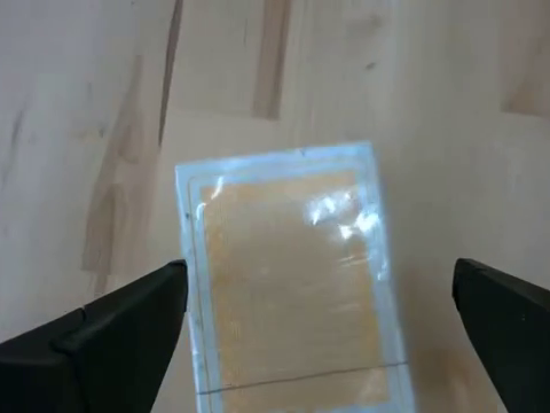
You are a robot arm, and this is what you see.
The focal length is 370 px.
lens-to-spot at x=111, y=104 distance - 14 cm
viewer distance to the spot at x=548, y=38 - 15 cm
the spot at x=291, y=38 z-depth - 15 cm
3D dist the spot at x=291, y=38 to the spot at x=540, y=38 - 10 cm
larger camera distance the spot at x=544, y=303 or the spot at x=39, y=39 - the spot at x=39, y=39
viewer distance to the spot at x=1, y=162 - 14 cm
